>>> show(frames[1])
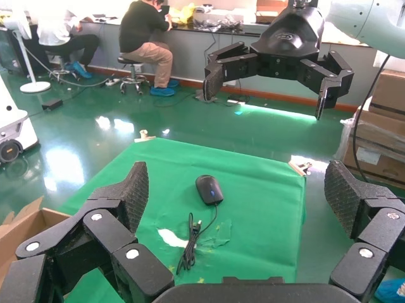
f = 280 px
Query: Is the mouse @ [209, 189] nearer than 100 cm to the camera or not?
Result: Yes.
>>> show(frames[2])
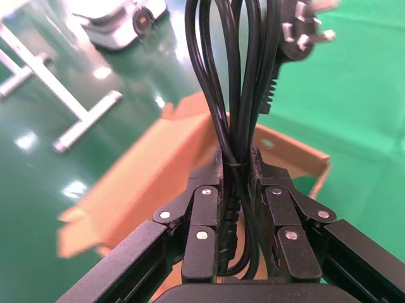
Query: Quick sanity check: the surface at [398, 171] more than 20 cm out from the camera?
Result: Yes.
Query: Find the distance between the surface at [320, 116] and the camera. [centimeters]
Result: Approx. 41 cm.
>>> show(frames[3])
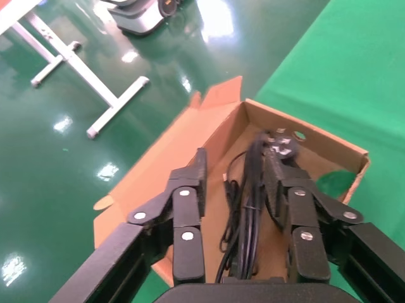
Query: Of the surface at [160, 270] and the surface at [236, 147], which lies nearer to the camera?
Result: The surface at [160, 270].
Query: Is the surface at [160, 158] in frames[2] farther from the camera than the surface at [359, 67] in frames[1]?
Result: No.
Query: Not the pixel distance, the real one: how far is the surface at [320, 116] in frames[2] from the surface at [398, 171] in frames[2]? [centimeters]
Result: Approx. 13 cm.
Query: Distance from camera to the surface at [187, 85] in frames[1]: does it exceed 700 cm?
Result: No.
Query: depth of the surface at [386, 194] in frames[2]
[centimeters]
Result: Approx. 33 cm.
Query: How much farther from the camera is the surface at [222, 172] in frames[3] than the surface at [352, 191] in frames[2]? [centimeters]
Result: 7 cm.
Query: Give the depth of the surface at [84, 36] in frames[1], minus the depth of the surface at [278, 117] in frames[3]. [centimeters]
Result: 345 cm.
